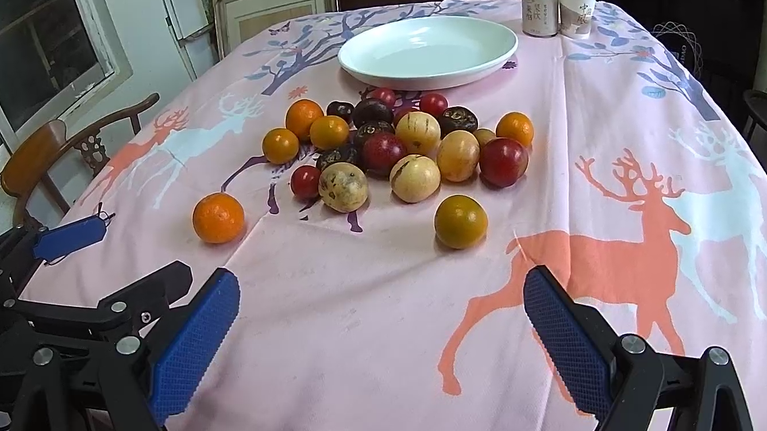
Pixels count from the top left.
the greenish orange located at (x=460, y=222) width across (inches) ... 1.3
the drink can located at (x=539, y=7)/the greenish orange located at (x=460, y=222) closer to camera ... greenish orange
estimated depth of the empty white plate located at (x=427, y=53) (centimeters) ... 47.4
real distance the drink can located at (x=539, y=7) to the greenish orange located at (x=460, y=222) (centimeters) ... 41.7
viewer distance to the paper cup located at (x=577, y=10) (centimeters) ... 43.4
